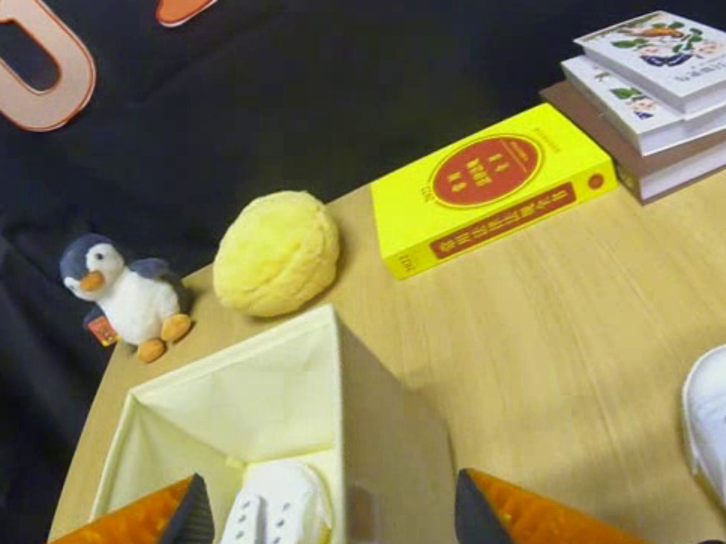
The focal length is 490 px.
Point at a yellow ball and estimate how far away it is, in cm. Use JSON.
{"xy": [275, 252], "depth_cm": 52.0}
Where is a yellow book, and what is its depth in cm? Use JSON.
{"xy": [489, 185], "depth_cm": 48.5}
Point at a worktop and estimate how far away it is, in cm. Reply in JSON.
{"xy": [594, 325], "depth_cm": 33.9}
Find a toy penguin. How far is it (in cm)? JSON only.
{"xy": [128, 295], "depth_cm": 64.7}
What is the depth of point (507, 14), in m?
0.568
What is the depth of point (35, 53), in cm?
65.1
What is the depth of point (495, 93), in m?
0.662
